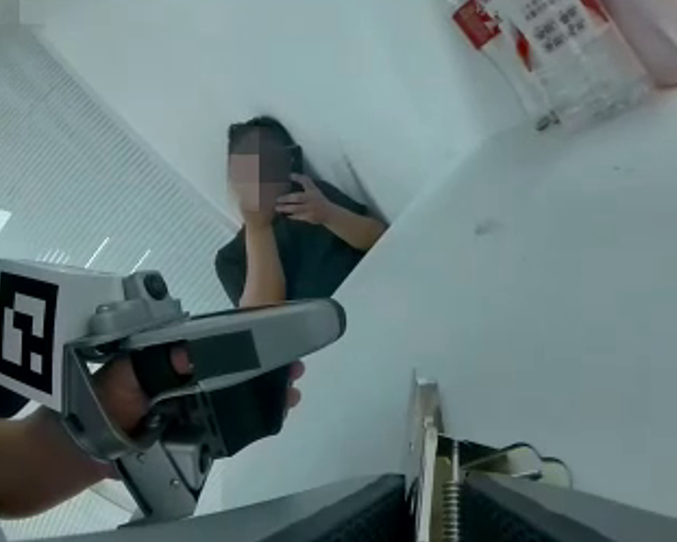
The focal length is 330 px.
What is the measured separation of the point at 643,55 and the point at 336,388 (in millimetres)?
398

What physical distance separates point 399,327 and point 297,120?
0.766 m

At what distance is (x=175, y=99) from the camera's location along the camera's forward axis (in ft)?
3.671

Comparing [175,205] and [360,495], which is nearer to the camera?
[360,495]

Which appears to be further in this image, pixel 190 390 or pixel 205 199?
pixel 205 199

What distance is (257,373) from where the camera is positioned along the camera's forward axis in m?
0.167

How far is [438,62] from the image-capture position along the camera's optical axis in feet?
1.390

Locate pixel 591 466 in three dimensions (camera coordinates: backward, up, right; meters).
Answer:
(-0.074, -0.065, 0.080)

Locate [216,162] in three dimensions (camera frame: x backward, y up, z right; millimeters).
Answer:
(-1163, 374, -428)

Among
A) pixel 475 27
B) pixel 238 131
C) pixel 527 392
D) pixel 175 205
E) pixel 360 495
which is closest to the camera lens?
pixel 360 495

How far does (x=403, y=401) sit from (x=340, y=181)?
2.891 ft

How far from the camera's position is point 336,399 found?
0.259 m

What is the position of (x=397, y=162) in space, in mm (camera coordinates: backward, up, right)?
(-705, 239, 119)

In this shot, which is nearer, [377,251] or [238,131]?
[377,251]

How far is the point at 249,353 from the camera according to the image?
0.543 feet

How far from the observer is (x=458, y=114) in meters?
0.477

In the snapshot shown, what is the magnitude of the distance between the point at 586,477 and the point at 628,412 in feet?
0.090

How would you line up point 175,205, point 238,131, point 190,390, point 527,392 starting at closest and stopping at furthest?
point 527,392 < point 190,390 < point 238,131 < point 175,205

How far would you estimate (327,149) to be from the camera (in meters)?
0.881

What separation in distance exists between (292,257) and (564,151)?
0.755m

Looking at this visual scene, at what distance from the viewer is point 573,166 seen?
8.51 inches

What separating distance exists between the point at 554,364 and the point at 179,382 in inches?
7.19

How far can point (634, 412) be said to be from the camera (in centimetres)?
7.3
